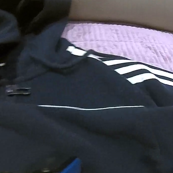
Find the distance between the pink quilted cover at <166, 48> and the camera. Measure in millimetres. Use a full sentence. From the viewpoint of this photo, the pink quilted cover at <166, 48> is 362 mm away.
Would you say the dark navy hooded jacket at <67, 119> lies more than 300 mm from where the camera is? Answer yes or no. no
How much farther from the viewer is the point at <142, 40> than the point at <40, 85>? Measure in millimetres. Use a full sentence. The depth of the point at <142, 40> exceeds that of the point at <40, 85> by 145 mm.
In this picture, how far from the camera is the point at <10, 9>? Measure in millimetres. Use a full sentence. From the viewpoint of this photo, the point at <10, 9> is 316 mm away.
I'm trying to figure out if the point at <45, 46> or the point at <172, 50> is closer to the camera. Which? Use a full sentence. Between the point at <45, 46> and the point at <172, 50>, the one that comes first in depth is the point at <45, 46>.
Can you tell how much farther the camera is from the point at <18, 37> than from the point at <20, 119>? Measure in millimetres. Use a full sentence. Along the optical axis, the point at <18, 37> is offset behind the point at <20, 119> by 113 mm.
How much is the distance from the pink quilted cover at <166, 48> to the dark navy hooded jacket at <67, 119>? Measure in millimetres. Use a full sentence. The dark navy hooded jacket at <67, 119> lies at a distance from the pink quilted cover at <166, 48> of about 280 mm.
